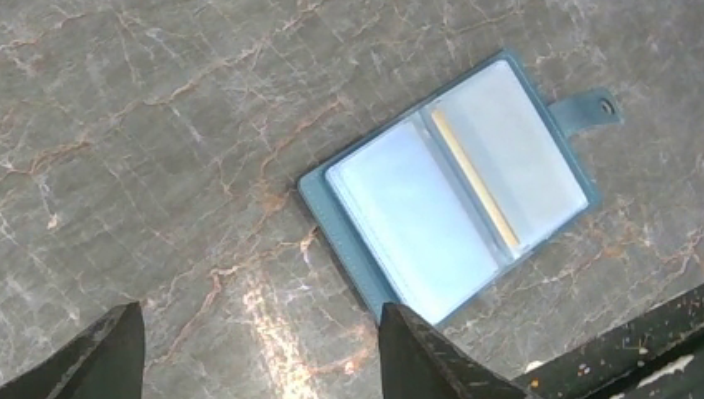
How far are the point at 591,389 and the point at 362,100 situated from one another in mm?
211

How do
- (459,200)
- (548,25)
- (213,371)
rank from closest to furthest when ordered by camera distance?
(213,371), (459,200), (548,25)

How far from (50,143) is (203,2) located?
0.348 ft

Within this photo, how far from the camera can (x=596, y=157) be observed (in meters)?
0.445

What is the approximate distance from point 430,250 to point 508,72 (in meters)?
0.114

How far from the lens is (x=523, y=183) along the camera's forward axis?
40.8 centimetres

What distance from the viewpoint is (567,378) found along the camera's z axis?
1.364 feet

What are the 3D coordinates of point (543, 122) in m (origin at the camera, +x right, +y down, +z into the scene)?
(0.106, -0.043, 0.420)

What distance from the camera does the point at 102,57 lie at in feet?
1.113

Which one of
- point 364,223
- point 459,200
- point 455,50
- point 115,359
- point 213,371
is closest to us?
point 115,359

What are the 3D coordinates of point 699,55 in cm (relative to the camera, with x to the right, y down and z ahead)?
(21.9, -9.1, 48.9)

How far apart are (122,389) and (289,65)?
0.913 ft

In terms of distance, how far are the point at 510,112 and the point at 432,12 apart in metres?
0.071

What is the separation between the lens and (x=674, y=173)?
1.526 ft

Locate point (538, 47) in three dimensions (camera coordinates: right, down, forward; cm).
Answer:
(10.8, -8.9, 44.1)

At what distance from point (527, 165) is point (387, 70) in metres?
0.093

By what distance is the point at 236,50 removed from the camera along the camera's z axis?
36.7 centimetres

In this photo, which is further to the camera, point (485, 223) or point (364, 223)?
point (485, 223)

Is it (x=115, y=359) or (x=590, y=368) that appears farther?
(x=590, y=368)

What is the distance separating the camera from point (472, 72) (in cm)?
41.7

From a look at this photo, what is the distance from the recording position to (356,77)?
0.391 metres

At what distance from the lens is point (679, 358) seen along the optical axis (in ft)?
1.458

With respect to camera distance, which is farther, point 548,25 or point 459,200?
point 548,25
